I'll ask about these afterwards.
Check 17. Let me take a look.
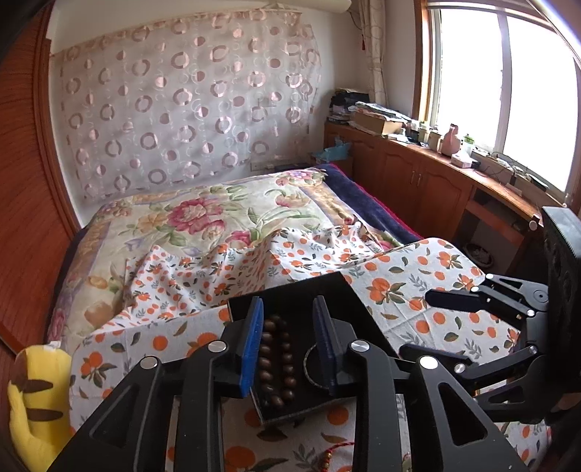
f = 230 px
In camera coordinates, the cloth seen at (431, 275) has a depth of 32.0 cm.
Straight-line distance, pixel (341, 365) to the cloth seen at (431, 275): 32.7 cm.
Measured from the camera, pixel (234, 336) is 8.4 cm away.
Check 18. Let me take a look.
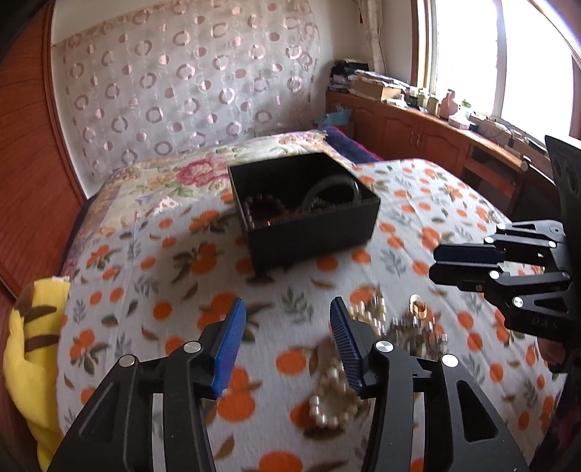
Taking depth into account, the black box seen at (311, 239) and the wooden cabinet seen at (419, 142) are 148.8 cm apart.
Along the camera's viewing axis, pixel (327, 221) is 19.5 cm out.
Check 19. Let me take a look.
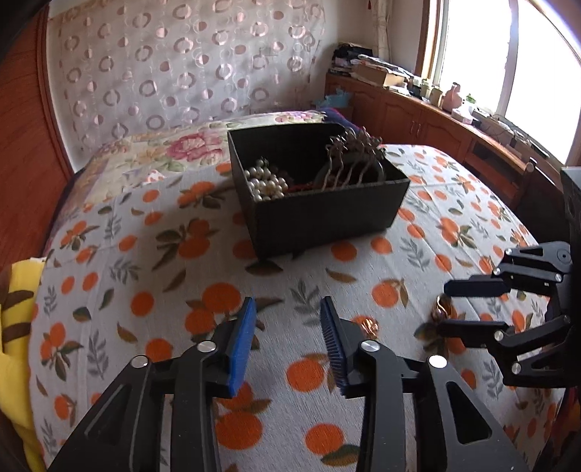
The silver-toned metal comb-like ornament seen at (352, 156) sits 20.2 cm from the camera.
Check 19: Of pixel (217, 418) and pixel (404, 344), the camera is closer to pixel (217, 418).
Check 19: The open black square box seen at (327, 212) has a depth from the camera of 15.7 cm.
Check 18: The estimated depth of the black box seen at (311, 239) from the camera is 20.3 cm.
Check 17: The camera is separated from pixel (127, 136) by 136.7 cm.
